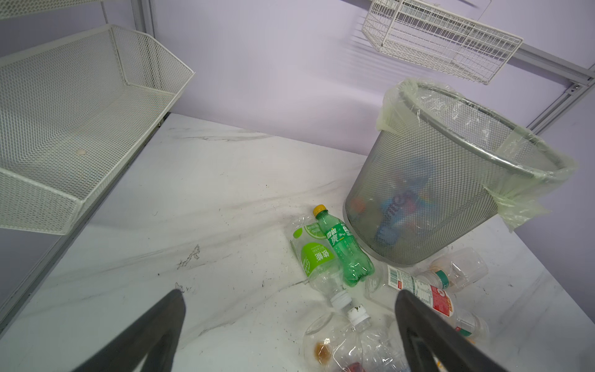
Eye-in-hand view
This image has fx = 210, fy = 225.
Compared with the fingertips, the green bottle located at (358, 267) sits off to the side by 0.122 metres to the right.
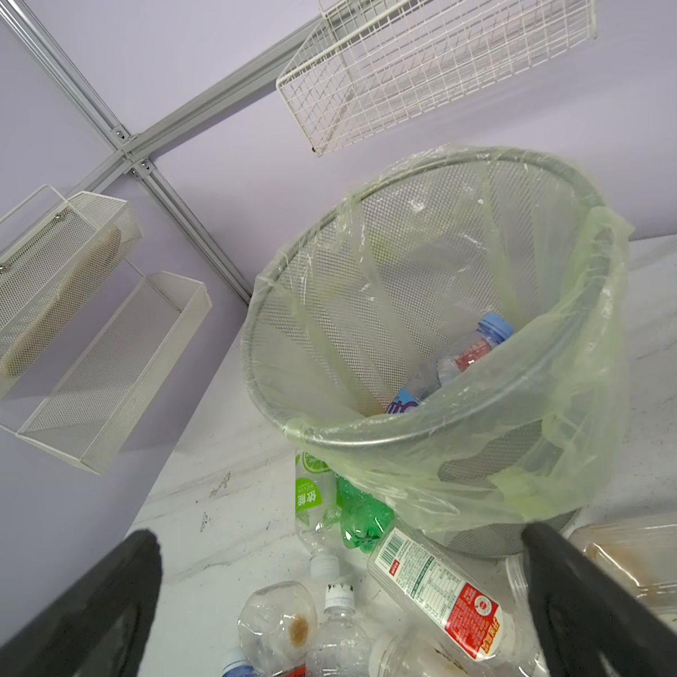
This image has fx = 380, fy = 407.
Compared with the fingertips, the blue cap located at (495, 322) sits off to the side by 0.162 metres to the right.
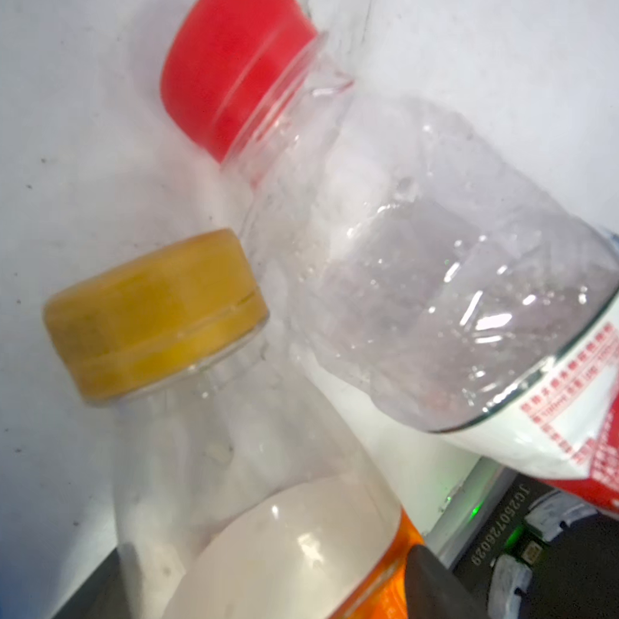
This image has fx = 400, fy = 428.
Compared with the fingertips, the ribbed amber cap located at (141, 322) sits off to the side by 0.021 metres to the left.
